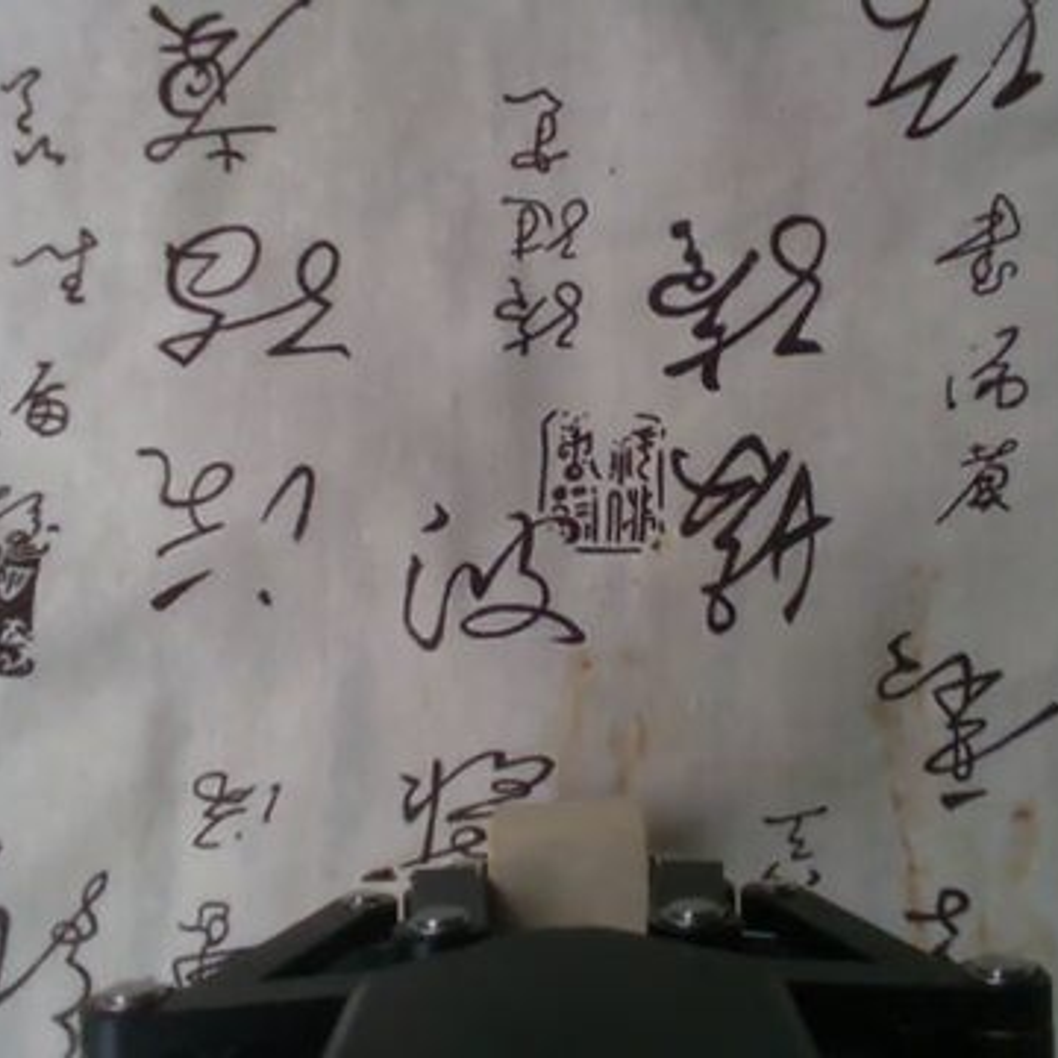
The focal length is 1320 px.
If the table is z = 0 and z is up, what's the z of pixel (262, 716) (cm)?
0.0 cm
